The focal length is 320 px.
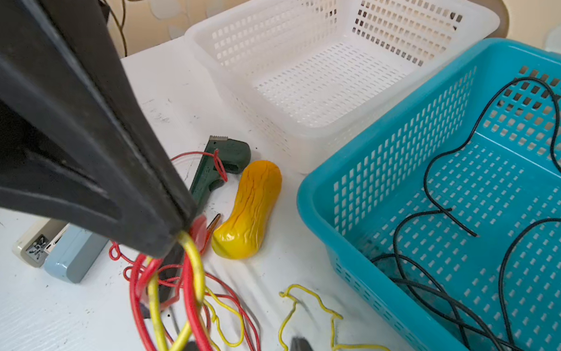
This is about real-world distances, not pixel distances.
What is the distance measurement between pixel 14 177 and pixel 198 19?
27.69 inches

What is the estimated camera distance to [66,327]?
0.283m

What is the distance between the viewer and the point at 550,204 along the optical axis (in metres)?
0.391

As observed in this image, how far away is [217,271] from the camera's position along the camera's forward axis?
326 millimetres

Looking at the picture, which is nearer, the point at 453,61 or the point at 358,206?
the point at 358,206

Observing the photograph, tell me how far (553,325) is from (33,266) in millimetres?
499

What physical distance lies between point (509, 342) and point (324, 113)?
310mm

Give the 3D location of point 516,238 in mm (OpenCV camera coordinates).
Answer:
(238, 61, 358)

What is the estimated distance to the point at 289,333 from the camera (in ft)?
0.964

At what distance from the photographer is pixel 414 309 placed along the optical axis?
0.686 ft

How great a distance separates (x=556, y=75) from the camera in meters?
0.384

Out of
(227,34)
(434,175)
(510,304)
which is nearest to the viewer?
(510,304)

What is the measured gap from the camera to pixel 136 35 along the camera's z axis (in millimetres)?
633

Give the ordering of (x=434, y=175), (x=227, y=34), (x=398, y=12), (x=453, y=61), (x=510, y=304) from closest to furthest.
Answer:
(x=510, y=304) → (x=453, y=61) → (x=434, y=175) → (x=227, y=34) → (x=398, y=12)

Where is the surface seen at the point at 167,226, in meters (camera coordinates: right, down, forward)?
(-0.031, 0.013, 0.082)

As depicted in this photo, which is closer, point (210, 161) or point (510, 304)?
point (510, 304)

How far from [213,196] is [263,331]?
0.514 ft

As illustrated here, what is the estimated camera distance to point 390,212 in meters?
0.376

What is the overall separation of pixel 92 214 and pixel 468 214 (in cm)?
39.1

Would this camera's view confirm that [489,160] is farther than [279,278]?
Yes

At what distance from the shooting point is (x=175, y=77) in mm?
532

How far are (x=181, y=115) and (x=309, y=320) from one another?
0.325 m

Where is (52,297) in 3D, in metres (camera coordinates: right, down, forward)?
(-0.234, 0.117, 0.300)
